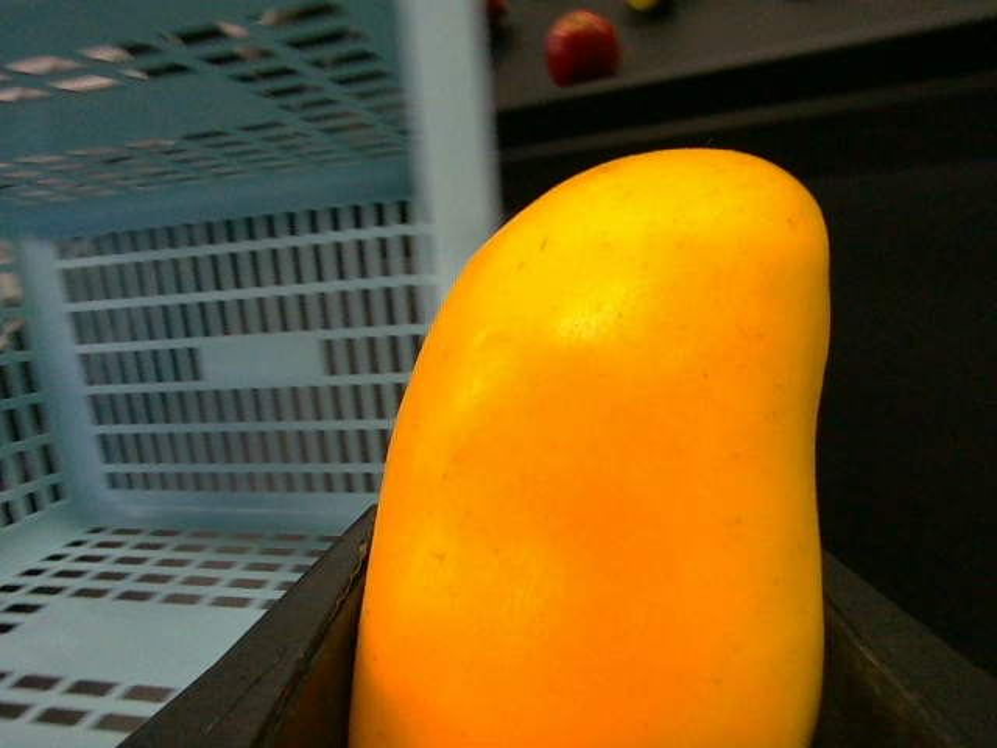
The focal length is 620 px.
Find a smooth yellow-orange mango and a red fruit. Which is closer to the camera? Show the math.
Smooth yellow-orange mango: at (608, 466), depth ≈ 6.5 cm
Red fruit: at (580, 45), depth ≈ 74.9 cm
Depths: 6.5 < 74.9
Closer: smooth yellow-orange mango
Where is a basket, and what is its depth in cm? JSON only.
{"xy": [234, 312], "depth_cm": 36.7}
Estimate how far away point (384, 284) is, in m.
0.348
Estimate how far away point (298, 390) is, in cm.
37.0
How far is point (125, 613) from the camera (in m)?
0.317
